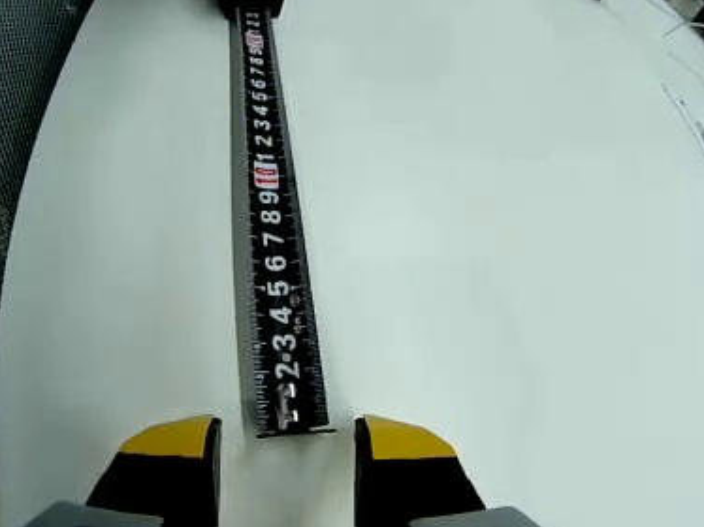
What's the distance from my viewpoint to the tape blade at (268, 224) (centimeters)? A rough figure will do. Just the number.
16
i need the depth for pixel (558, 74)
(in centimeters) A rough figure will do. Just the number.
26
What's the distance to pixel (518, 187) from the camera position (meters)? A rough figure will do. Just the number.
0.21
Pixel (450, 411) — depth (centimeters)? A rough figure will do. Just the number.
16
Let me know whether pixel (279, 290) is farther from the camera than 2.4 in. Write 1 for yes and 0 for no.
1
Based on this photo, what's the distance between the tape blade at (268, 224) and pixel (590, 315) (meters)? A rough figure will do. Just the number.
0.17
